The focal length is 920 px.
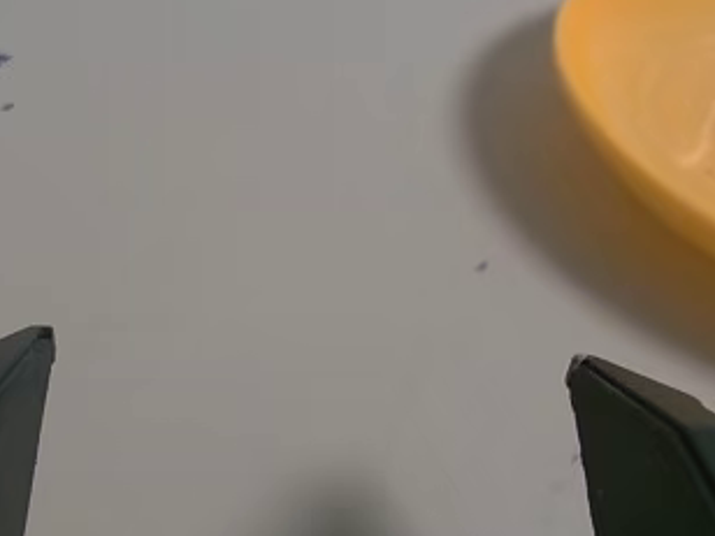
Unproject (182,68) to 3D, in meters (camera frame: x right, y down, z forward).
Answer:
(-0.047, -0.053, 0.243)

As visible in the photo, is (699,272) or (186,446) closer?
(186,446)

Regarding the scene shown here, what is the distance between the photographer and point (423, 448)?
0.159m

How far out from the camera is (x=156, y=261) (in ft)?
0.624

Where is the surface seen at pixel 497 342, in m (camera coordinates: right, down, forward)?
(0.026, 0.014, 0.179)

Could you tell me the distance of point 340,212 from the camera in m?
0.205

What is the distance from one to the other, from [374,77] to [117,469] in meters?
0.132

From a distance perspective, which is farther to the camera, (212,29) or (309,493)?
(212,29)

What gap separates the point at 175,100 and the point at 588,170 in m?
0.102

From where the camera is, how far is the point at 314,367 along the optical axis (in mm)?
171

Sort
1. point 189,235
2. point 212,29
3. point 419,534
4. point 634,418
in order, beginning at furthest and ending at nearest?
1. point 212,29
2. point 189,235
3. point 419,534
4. point 634,418

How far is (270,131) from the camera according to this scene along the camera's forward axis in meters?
0.224

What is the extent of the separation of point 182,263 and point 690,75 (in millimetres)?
140

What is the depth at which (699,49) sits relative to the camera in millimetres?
258

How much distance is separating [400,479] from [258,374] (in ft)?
0.110

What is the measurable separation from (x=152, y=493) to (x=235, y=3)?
0.543ft

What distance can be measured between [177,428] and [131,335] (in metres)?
0.025

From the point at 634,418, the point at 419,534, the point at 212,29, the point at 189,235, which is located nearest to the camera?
the point at 634,418

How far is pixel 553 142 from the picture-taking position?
0.745 ft

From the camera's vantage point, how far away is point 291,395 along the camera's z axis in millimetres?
166

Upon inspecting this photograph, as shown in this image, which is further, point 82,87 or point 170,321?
point 82,87

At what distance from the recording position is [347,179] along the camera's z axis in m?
0.213

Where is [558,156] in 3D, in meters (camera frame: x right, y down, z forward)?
(0.046, -0.026, 0.223)
